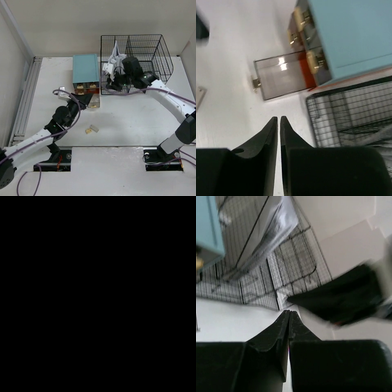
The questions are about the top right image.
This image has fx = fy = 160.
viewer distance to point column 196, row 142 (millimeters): 328
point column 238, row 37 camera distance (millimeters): 369
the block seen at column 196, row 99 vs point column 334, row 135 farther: point column 334, row 135
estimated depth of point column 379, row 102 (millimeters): 418
